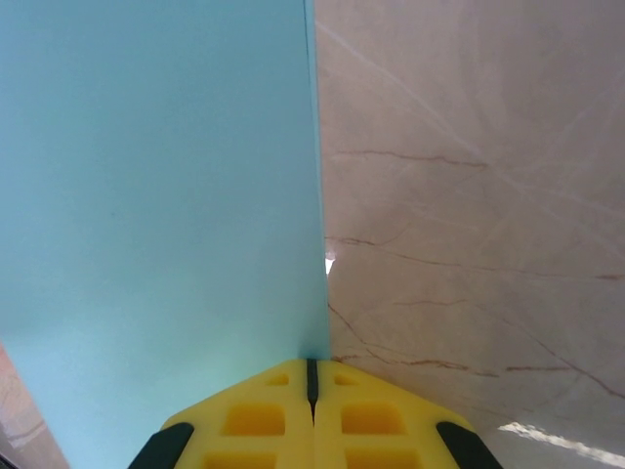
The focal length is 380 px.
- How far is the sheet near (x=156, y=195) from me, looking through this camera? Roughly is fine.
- 9cm.
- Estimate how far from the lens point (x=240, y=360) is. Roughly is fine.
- 10cm.
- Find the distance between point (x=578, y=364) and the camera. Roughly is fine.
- 6cm.
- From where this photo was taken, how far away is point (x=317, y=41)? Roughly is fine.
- 6cm.
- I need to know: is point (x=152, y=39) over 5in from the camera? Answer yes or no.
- No.
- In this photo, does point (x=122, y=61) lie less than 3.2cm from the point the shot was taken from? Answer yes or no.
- No.
